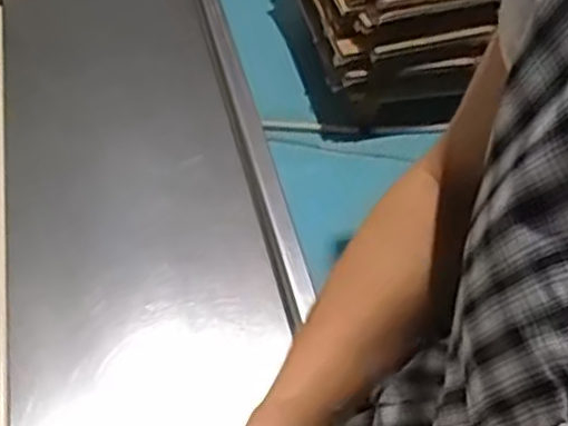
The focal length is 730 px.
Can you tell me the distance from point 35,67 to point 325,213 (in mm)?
1313

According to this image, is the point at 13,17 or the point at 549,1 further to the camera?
the point at 13,17

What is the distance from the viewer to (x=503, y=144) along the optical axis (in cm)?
30.2

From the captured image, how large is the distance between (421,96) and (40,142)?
1492 mm

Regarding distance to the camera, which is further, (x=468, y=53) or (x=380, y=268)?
(x=468, y=53)

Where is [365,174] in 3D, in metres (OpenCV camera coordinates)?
(0.225, -0.105, 2.131)

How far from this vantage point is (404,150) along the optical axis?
217.9 cm

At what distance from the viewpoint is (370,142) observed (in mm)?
2160

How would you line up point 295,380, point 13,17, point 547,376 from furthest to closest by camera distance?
point 13,17 → point 295,380 → point 547,376

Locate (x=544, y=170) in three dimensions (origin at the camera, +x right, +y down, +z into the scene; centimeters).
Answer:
(8.7, -1.3, 26.3)

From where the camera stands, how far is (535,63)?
0.28 metres

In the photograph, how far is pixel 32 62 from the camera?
2.790ft

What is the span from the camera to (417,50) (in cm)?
202.1

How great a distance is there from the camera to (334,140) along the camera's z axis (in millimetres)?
2145

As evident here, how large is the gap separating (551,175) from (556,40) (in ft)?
0.15

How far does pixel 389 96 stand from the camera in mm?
2111

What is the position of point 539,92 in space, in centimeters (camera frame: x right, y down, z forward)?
(9.0, -4.2, 28.0)

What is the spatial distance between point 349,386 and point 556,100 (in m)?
0.19

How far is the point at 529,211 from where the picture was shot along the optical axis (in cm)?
27.0

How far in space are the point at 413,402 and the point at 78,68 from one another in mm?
626

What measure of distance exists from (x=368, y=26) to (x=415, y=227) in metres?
1.58

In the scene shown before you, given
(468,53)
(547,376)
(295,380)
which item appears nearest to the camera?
(547,376)
